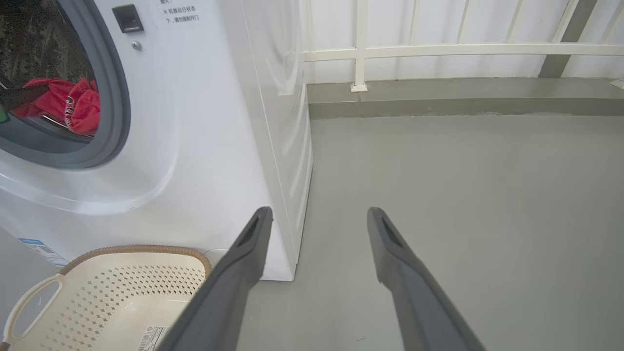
Pixel x=416, y=128 — depth?
95.7 centimetres
How far does the camera sit from pixel x=392, y=83?
115.9 centimetres
I need to know which of pixel x=425, y=134 and pixel x=456, y=204 is farther from the camera.
pixel x=425, y=134
Next, the distance between pixel x=392, y=83 and pixel x=456, y=204.
76.8 centimetres
Give me the direct distance from pixel x=322, y=154 to pixel x=348, y=60.
55.6 centimetres
How much distance separates the camera from pixel x=348, y=60?
111.3 centimetres
How much distance separates the camera from pixel x=545, y=246?
51.5 centimetres
In this picture, how far from the camera is pixel x=322, y=154?
87.3 centimetres
